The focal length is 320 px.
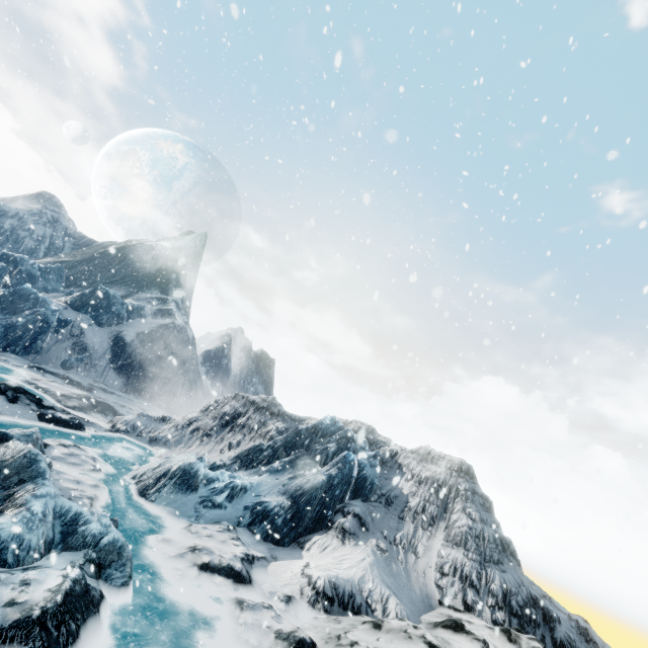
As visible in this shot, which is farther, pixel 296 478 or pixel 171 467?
pixel 296 478

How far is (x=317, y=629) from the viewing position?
7035mm

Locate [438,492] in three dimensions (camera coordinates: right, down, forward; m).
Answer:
(4.91, 7.20, 13.84)

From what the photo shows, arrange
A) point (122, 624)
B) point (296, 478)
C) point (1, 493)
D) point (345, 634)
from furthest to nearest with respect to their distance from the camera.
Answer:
point (296, 478) → point (345, 634) → point (1, 493) → point (122, 624)

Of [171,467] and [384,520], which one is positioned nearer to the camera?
[171,467]

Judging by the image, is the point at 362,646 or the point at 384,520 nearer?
the point at 362,646

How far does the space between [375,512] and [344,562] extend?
3467 millimetres

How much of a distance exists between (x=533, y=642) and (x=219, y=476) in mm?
10406

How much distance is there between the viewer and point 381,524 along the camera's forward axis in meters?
12.7

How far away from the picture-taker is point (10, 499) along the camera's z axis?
585cm

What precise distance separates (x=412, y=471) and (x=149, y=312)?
43.3 meters

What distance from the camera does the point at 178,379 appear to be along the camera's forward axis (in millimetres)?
40656

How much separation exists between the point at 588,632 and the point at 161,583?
1514 centimetres

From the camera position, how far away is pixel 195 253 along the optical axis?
68375 mm

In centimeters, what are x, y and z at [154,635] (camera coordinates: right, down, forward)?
(-287, 527, 549)

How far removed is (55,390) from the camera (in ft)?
65.2

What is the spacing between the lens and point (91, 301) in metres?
38.6

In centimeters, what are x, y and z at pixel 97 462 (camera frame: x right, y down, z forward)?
(-803, 490, 1149)

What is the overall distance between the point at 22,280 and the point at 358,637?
54.0 m

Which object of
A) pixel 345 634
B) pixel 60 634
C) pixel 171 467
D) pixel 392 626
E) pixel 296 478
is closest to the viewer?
pixel 60 634

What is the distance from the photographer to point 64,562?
17.8ft

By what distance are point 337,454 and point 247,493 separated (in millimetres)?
4976

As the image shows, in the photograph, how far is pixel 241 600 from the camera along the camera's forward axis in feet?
22.5
